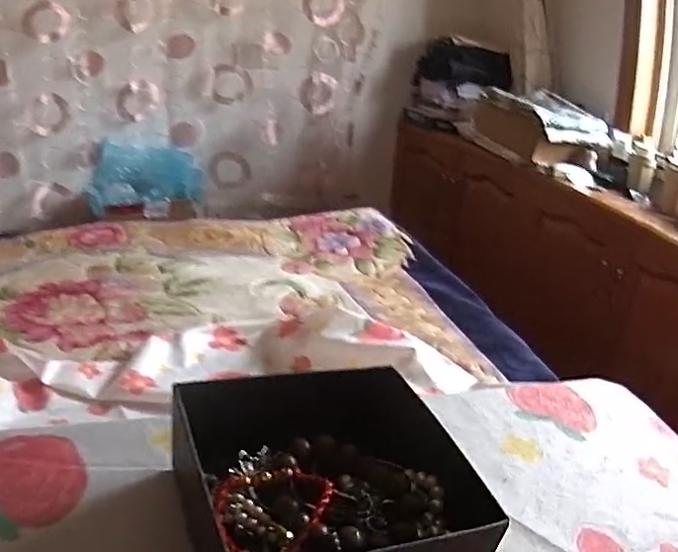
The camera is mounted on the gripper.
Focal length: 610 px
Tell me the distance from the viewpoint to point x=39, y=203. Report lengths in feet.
6.2 ft.
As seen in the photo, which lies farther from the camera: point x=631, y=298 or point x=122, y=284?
Point x=631, y=298.
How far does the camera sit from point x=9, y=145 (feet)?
5.8 ft.
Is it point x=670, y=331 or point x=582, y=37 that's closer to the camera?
Point x=670, y=331.
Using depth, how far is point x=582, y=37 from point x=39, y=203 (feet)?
6.6 ft.
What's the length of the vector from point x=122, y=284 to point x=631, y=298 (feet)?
4.0 ft.
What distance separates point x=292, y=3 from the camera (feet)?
6.6 ft.
